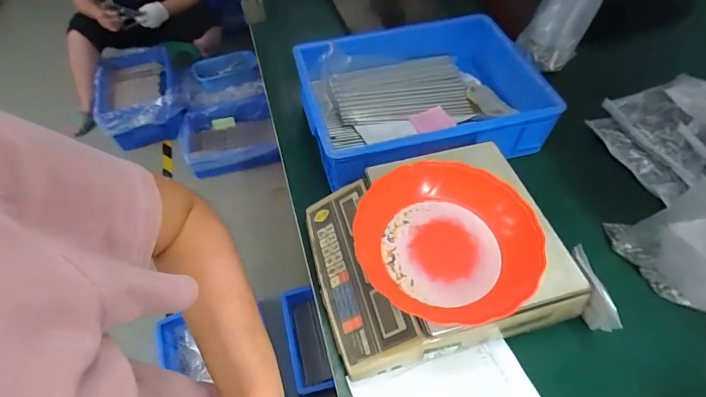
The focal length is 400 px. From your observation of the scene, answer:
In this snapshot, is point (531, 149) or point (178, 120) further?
point (178, 120)

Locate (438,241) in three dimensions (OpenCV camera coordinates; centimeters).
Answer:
(10.7, 5.3, 49.9)

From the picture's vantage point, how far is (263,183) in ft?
5.084

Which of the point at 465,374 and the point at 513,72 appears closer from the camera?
the point at 465,374

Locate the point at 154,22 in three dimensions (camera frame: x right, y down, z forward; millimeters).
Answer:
(-644, -571, 1300)

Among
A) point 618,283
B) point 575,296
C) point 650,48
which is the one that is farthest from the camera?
point 650,48

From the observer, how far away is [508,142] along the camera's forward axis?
0.681 metres

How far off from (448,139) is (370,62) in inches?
10.60

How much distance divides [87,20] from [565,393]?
1.668 m

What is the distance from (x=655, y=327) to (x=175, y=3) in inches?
57.14

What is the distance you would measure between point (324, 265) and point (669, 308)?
488mm

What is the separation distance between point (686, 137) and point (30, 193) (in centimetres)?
80.4

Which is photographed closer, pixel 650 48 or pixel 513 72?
pixel 513 72

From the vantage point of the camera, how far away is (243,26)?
150.4cm

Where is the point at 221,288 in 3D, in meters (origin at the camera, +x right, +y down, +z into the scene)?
(-0.103, 0.070, 0.313)

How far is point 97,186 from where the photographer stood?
0.227m

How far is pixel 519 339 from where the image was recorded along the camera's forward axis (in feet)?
2.083

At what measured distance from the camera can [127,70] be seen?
1451mm

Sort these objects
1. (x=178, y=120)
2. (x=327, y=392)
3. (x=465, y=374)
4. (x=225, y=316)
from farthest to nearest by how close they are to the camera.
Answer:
(x=178, y=120) → (x=327, y=392) → (x=465, y=374) → (x=225, y=316)

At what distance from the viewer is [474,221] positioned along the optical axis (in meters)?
0.510

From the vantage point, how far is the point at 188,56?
1.582 m

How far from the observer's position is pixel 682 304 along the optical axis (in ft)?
1.805

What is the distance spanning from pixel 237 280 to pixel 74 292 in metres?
0.149
